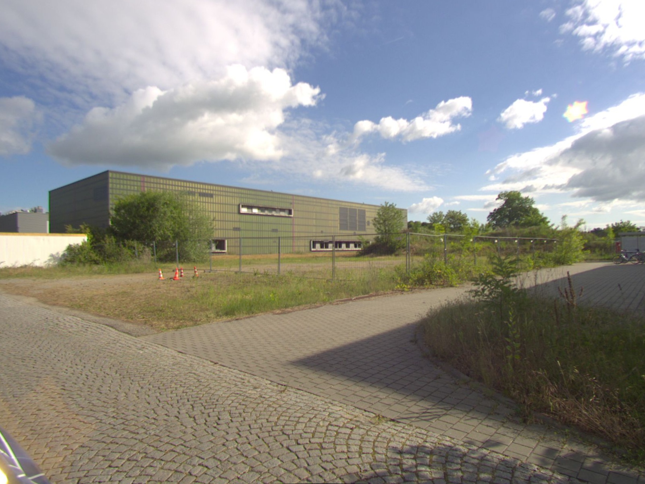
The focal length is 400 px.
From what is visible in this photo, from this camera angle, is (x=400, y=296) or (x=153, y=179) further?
(x=153, y=179)

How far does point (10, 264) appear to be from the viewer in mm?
27490

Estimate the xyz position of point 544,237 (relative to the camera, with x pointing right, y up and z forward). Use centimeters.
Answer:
(3481, 63, 6320)

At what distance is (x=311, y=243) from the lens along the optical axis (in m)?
70.2

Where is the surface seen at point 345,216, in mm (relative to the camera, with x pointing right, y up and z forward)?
(4411, 4851, 77897)

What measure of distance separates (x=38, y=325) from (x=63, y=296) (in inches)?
253

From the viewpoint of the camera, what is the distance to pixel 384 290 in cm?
1289

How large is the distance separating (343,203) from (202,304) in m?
67.7

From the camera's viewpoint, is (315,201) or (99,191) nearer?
(99,191)

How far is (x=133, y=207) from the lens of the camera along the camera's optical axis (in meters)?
35.1

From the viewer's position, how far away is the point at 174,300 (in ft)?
38.3

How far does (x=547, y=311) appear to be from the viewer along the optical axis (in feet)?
19.7

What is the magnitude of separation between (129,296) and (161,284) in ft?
12.6

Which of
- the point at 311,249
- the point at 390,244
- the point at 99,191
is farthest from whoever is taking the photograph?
the point at 311,249

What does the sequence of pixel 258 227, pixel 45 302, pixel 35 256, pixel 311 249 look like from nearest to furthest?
pixel 45 302 → pixel 35 256 → pixel 258 227 → pixel 311 249

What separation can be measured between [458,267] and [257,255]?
42845 mm

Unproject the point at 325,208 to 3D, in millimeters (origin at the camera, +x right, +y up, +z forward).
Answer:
(553, 5891, 73523)

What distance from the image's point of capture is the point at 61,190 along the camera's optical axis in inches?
2233

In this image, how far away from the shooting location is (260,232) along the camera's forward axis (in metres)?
62.1

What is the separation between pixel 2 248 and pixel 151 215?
1036cm

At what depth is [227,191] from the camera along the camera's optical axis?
57576 mm

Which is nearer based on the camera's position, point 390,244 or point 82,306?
point 82,306

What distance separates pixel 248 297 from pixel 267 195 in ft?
175
